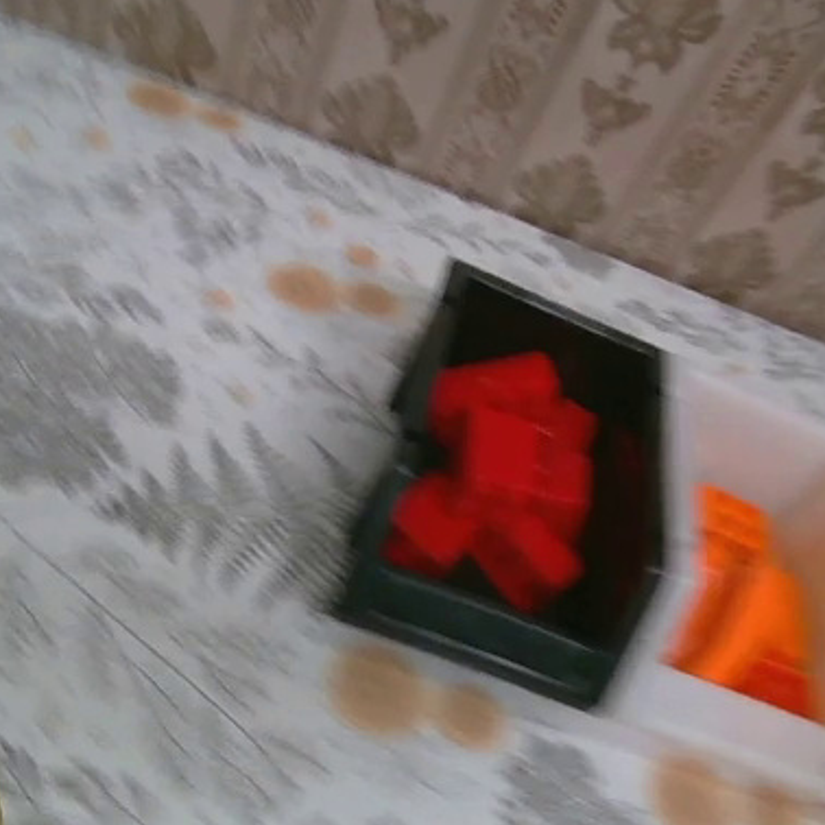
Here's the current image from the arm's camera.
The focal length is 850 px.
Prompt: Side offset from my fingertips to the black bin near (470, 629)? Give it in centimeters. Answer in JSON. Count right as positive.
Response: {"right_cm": 2.5}

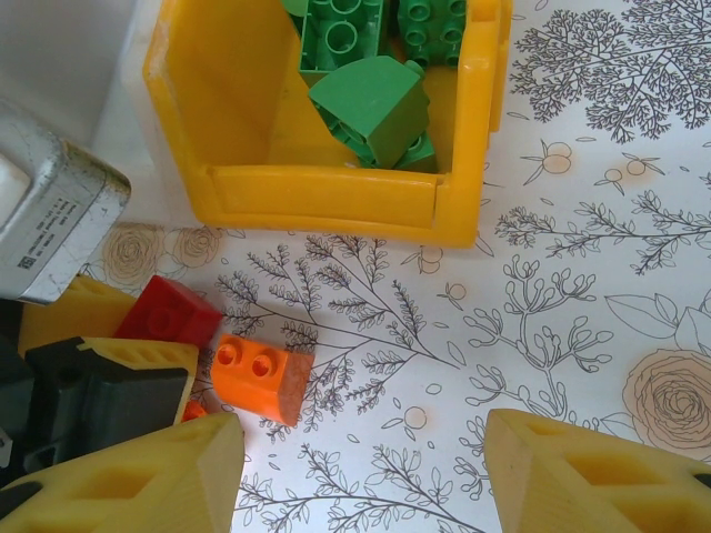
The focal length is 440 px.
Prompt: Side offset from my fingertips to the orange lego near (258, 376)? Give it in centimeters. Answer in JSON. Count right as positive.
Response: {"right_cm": -3.9}

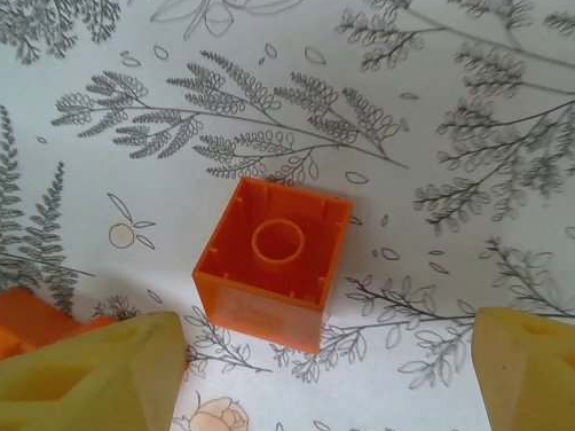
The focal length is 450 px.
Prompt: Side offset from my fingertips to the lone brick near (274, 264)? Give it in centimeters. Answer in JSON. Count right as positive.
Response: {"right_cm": -1.3}

